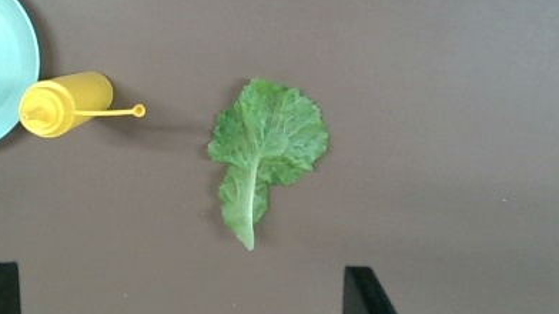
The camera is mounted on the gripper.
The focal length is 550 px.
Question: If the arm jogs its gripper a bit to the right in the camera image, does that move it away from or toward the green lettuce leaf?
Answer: Toward.

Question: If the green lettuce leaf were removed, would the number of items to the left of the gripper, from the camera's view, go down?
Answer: No.

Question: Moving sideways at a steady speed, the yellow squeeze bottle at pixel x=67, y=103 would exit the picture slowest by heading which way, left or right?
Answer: Right.

